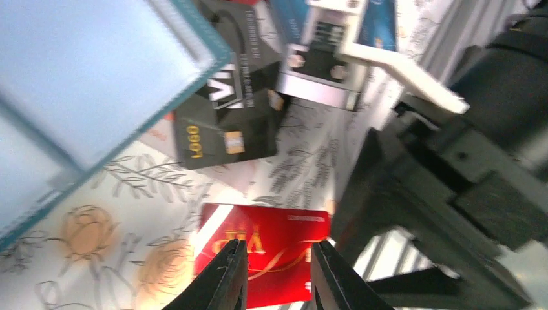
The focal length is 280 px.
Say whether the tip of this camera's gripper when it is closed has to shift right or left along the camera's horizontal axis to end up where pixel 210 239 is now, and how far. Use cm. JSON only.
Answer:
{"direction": "left", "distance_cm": 3.4}

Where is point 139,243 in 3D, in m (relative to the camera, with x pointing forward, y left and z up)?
(0.121, 0.059, -0.039)

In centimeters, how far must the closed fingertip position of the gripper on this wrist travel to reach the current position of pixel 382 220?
4.0

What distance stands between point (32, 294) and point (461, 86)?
0.602 feet

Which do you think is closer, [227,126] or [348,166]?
[227,126]

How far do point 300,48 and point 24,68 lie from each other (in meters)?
0.098

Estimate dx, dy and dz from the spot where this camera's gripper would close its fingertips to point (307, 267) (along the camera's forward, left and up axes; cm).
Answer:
(7.4, -1.8, -3.4)

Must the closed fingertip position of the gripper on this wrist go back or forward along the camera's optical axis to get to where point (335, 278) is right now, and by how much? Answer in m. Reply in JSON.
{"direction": "back", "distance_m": 0.030}

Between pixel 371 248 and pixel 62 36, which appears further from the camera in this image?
pixel 371 248

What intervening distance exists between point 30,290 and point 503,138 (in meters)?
0.180

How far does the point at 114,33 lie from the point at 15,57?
0.099ft

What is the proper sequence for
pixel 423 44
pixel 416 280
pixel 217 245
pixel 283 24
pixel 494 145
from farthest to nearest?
pixel 423 44, pixel 283 24, pixel 217 245, pixel 416 280, pixel 494 145

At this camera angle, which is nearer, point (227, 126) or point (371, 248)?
point (227, 126)

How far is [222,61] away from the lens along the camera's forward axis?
13.4cm

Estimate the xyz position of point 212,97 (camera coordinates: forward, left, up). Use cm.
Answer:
(14.0, 3.1, 2.9)

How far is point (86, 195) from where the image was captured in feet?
0.367

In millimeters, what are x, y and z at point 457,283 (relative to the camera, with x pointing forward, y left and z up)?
(104, -68, -49)

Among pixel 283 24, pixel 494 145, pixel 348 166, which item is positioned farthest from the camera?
pixel 348 166

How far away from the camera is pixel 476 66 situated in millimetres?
114

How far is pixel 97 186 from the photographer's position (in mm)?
114

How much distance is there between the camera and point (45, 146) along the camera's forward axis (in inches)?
3.78

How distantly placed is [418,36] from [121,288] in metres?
0.291

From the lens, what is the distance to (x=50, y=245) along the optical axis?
0.105m

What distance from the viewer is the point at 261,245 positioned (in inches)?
6.03

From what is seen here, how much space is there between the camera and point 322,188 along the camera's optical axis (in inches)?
7.10

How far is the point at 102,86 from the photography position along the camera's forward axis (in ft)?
0.323

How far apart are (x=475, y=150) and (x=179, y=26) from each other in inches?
4.67
